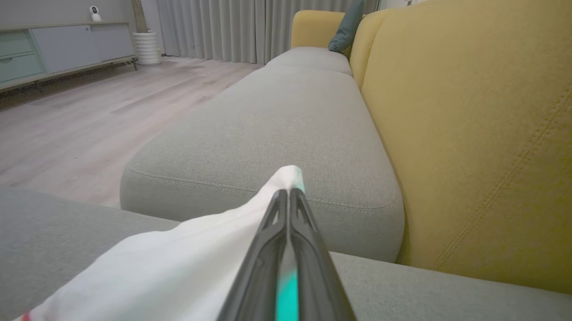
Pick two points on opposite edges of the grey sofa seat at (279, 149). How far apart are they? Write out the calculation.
Physical size ≈ 50.2 cm
Edge pixels: (168, 128), (393, 172)
Size in the image = sqrt((393 - 168)^2 + (172 - 128)^2) = 229 px
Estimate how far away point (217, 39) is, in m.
3.196
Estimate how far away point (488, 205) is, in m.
0.272
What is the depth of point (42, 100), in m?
1.618
